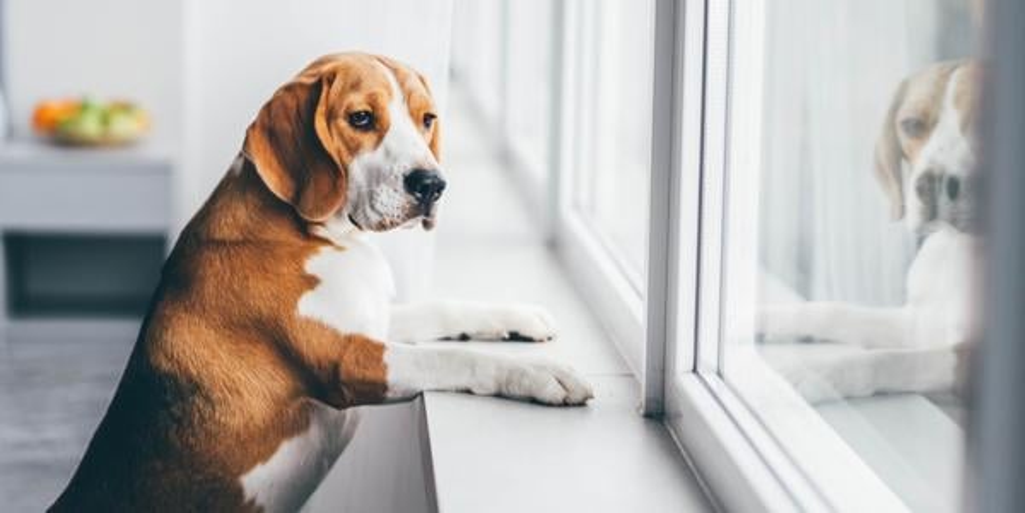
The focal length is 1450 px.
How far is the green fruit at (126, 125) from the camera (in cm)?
375.8
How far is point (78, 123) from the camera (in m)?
3.717
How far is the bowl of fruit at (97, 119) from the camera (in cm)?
376.0
